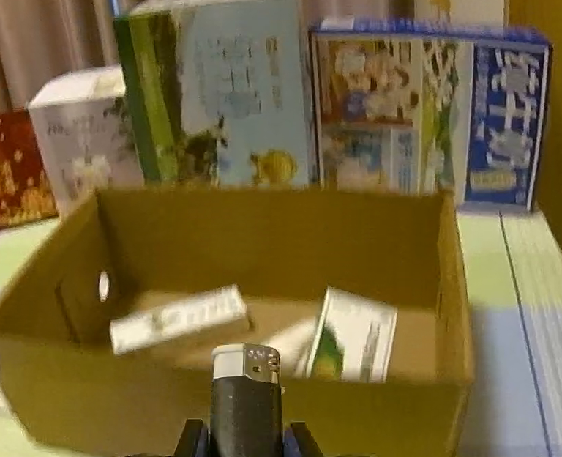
### What is the depth value of the box @ [262, 236]?
Roughly 0.501m.

### The black lighter @ [246, 456] further away than the surface at [273, 188]?
No.

### Guess how far the surface at [44, 133] is from the lens.
Roughly 0.638m.

### Is the surface at [448, 18] or the surface at [504, 197] the nearer one?
The surface at [504, 197].

### The surface at [192, 272] or the surface at [21, 220], which one's closer?
The surface at [192, 272].

### i need the depth for the surface at [527, 334]
Roughly 0.480m.

